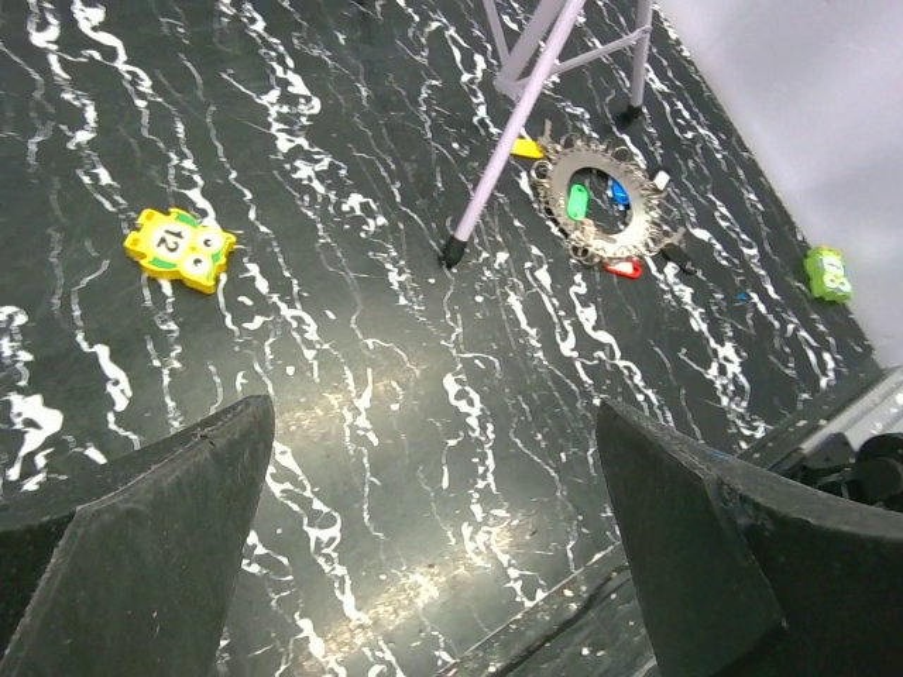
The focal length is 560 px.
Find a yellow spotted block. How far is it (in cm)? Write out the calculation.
Position in the image: (174, 246)
Edge pixels: (164, 278), (192, 217)
Span in pixels = sqrt((192 - 164)^2 + (278 - 217)^2) = 67 px
Physical span: about 5.4 cm
Distance from the camera = focal length * physical span / span in pixels = 560 * 5.4 / 67 = 45.1 cm
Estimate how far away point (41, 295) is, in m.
0.399
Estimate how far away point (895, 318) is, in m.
0.700
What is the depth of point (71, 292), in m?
0.407
